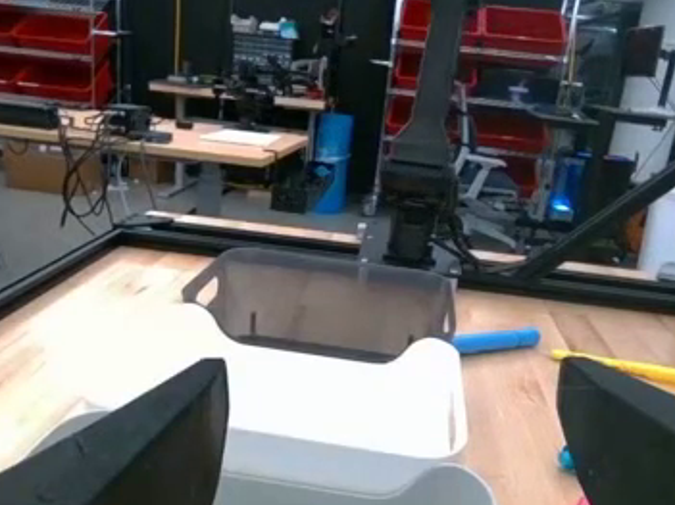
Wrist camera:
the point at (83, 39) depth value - 4.62 metres
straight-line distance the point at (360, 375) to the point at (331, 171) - 3.84 metres
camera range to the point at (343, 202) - 4.35 metres
